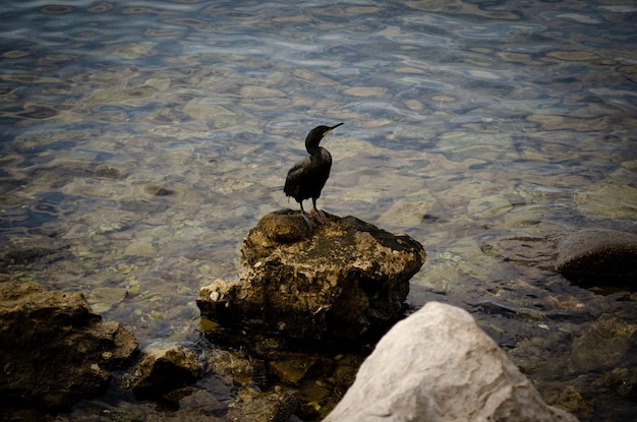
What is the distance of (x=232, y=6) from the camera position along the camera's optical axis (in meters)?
32.1

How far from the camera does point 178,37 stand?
94.6ft

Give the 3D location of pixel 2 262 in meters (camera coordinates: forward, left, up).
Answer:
(14.93, 3.47, -0.57)

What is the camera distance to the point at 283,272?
1169cm

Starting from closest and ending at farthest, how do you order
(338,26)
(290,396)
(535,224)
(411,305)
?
(290,396), (411,305), (535,224), (338,26)

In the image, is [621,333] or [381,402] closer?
[381,402]

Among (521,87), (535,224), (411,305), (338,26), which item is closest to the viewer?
(411,305)

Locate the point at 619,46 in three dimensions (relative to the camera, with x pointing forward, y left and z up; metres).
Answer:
(26.67, -5.90, 3.24)

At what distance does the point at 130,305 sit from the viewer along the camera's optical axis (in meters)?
13.4

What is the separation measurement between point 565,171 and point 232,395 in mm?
9794

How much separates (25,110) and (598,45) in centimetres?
1135

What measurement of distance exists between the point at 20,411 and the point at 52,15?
73.0 ft

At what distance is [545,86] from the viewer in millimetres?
24016

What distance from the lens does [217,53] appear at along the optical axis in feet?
89.5

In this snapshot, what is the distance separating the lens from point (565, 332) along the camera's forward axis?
1185 cm

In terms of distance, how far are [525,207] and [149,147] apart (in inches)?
251

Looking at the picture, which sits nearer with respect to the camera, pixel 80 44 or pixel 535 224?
pixel 535 224

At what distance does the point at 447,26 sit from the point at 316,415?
2047cm

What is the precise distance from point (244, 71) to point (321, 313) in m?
14.6

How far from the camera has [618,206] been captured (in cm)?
1694

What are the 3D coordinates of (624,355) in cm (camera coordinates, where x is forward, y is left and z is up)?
(1089, -245, -116)

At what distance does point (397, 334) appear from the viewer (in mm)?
7164
